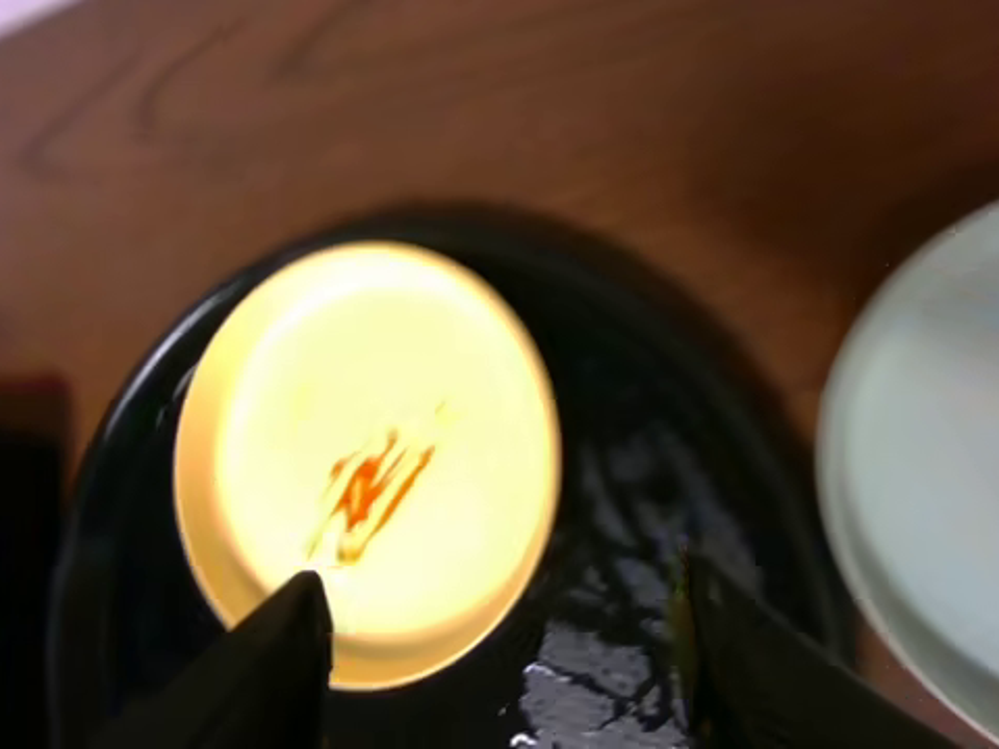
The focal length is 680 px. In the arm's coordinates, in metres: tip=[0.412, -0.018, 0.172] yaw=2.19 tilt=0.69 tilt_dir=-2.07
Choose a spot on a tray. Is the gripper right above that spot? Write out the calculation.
Tray: at (646, 523)
Spot straight below the gripper: (643, 542)
Error right in the picture: about 0.001 m
Error up in the picture: about 0.007 m
Picture right, in the arm's axes = (cos(yaw), sin(yaw)) = (cos(2.19), sin(2.19)) = (-0.580, 0.814)
Picture up, in the arm's axes = (-sin(yaw), cos(yaw)) = (-0.814, -0.580)
Move = error right * picture right + error up * picture up = 0.001 * (-0.580, 0.814) + 0.007 * (-0.814, -0.580) = (-0.006, -0.003) m
Goal = tip + move = (0.412, -0.018) + (-0.006, -0.003) = (0.406, -0.021) m
Distance to move = sqrt((-0.006)^2 + (-0.003)^2) = 0.007 m
Lined up (within 0.02 m)? 0.007 < 0.02, so yes
